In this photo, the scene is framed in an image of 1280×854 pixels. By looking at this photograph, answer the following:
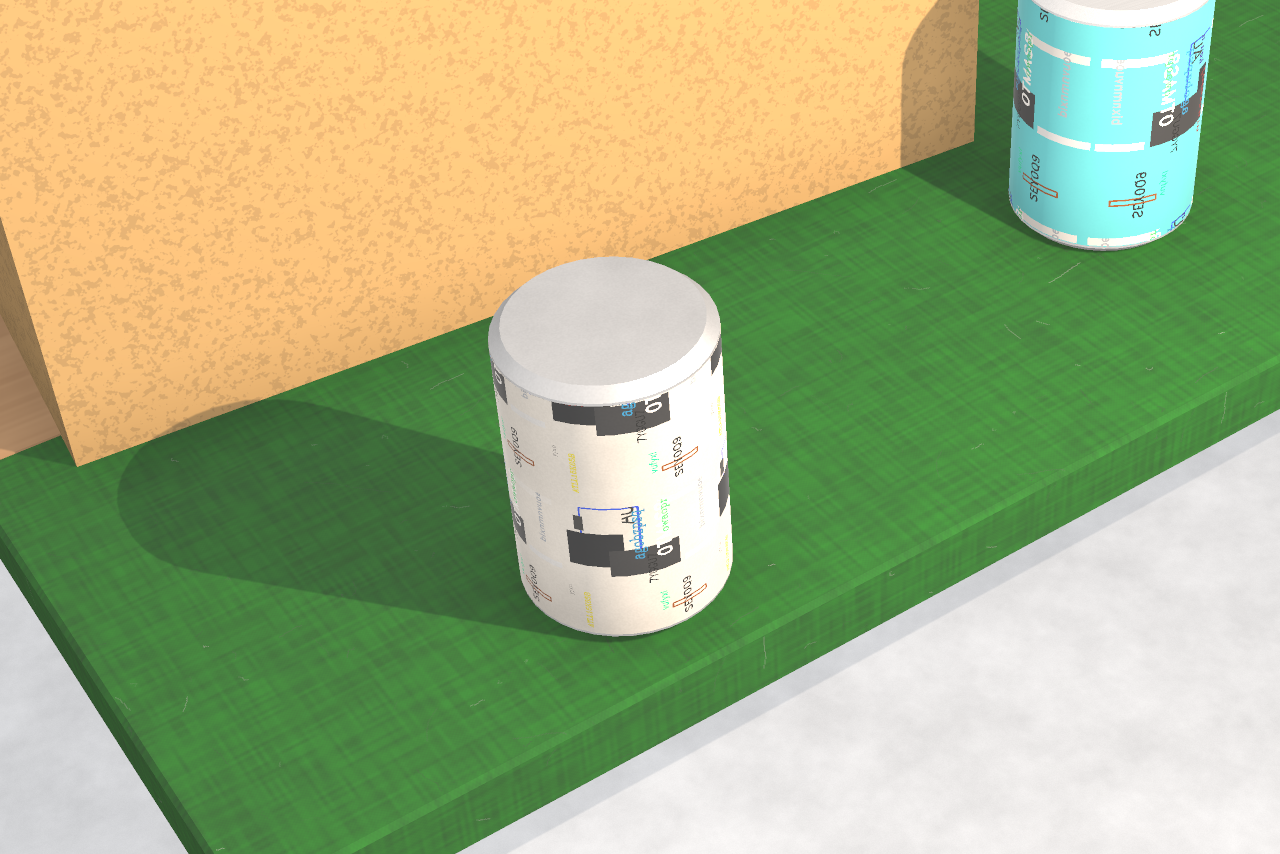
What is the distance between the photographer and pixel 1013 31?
3.401ft

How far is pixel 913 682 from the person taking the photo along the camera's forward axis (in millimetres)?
1785

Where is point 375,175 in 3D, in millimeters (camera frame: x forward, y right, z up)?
(836, -98, 93)

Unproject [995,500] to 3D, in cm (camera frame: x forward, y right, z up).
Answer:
(80.1, 12.6, -2.6)

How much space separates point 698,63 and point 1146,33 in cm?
17.0

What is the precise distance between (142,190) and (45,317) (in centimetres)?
5.8

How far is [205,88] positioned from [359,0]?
6.2 centimetres

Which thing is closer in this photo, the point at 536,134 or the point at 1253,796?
the point at 536,134

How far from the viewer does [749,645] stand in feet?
2.49

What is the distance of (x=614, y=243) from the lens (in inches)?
35.80

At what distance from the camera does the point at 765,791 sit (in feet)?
5.62

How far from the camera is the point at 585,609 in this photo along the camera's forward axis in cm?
75.2

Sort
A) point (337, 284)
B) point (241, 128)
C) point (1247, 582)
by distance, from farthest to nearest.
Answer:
point (1247, 582) → point (337, 284) → point (241, 128)

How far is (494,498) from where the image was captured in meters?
0.82

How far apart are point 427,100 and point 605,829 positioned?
964 mm

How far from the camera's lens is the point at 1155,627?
5.948ft

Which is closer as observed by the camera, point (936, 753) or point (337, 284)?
point (337, 284)

